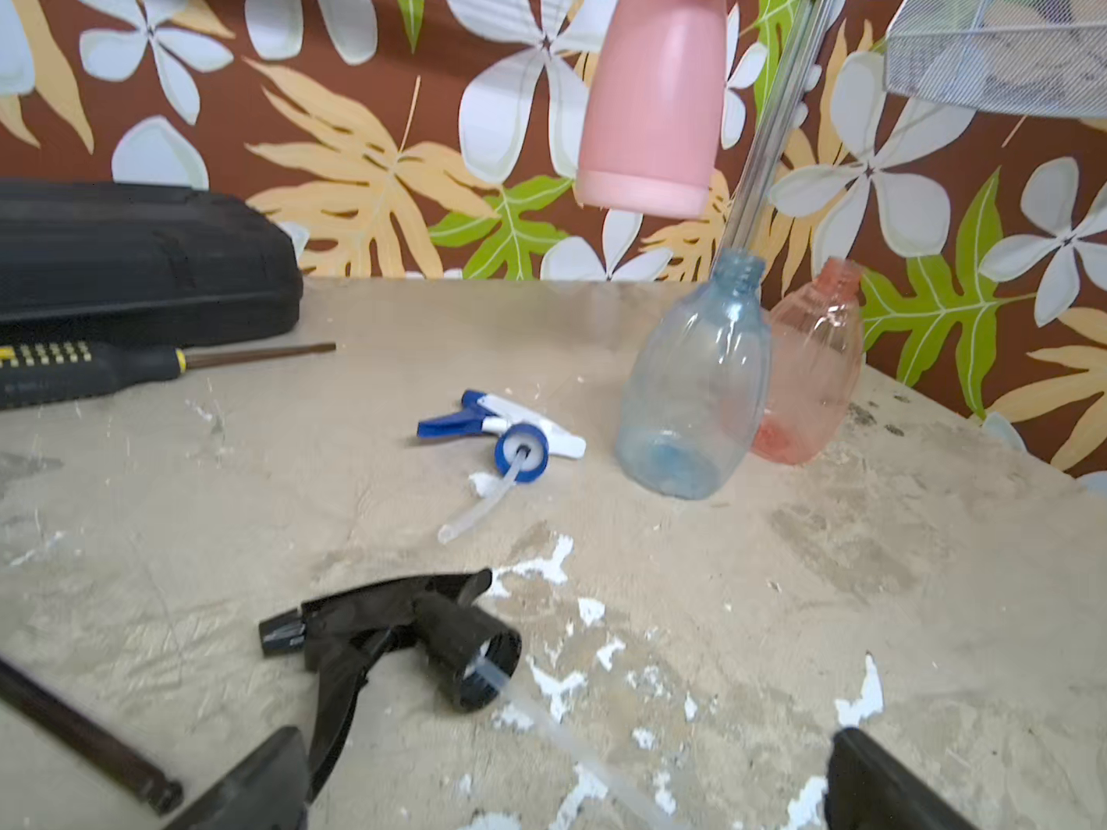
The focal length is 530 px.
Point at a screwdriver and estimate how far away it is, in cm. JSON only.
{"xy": [7, 375], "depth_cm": 26.0}
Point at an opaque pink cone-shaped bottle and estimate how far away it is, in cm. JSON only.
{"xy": [652, 125], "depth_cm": 27.8}
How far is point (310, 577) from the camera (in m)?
0.23
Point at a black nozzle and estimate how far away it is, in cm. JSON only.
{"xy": [459, 632], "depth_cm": 19.1}
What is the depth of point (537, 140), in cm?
58.9
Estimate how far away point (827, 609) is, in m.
0.29
